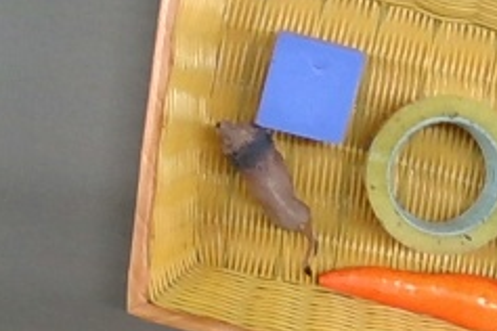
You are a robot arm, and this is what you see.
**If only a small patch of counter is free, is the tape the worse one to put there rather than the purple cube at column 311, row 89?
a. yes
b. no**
a

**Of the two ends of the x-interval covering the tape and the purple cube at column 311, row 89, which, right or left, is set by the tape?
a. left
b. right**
b

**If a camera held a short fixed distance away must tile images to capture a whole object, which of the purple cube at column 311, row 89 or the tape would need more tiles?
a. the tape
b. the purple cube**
a

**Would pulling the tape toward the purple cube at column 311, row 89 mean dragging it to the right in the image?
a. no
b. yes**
a

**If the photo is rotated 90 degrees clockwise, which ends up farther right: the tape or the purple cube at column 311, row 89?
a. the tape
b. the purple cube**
b

